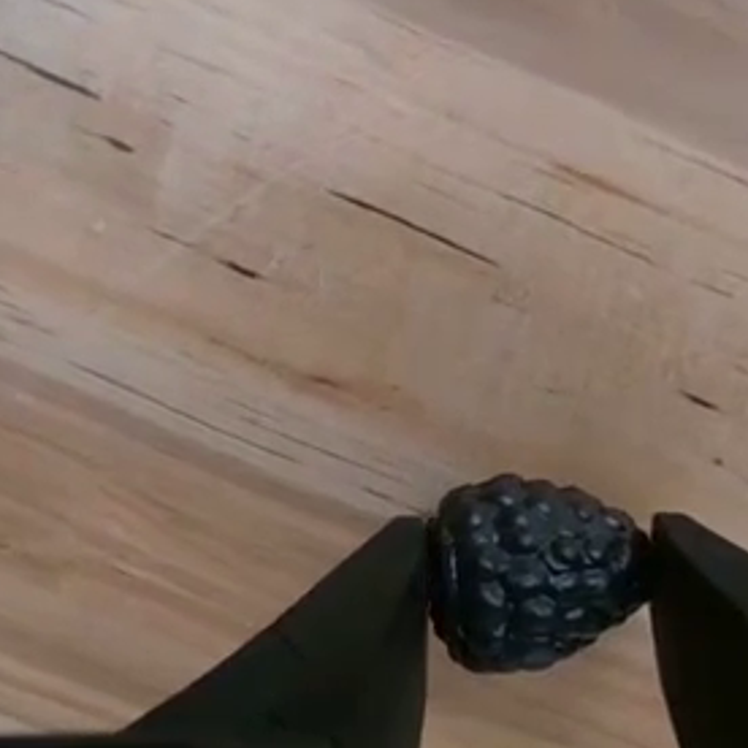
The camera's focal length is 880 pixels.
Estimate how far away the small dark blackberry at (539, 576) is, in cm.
9.9
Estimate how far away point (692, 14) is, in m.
0.090
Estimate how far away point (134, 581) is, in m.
0.123
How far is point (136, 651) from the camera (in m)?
0.128
